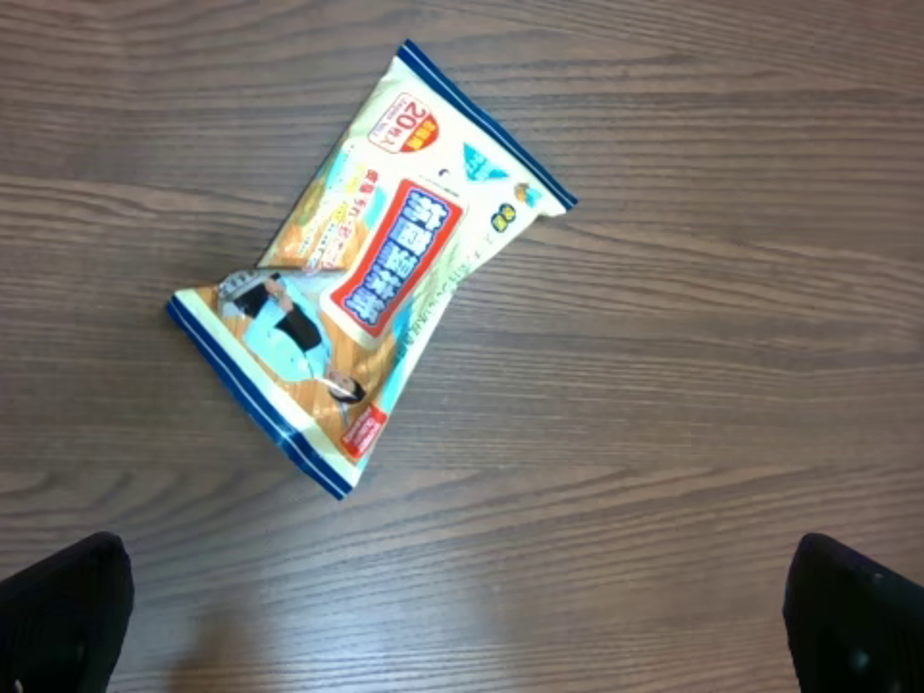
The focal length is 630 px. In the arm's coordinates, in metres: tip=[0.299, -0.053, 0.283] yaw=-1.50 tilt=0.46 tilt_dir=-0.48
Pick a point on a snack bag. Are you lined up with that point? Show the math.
Snack bag: at (310, 328)
Spot straight below the gripper: (327, 380)
Error right in the image: about -0.008 m
Error up in the image: about 0.028 m
Image right, in the arm's axes = (cos(yaw), sin(yaw)) = (cos(-1.50), sin(-1.50)) = (0.071, -0.997)
Image up, in the arm's axes = (-sin(yaw), cos(yaw)) = (0.997, 0.071)
Move = error right * image right + error up * image up = -0.008 * (0.071, -0.997) + 0.028 * (0.997, 0.071) = (0.027, 0.010) m
Goal = tip + move = (0.299, -0.053) + (0.027, 0.010) = (0.326, -0.043) m
Distance to move = sqrt(0.027^2 + 0.010^2) = 0.029 m
Lined up (within 0.02 m)? 0.029 >= 0.02, so no
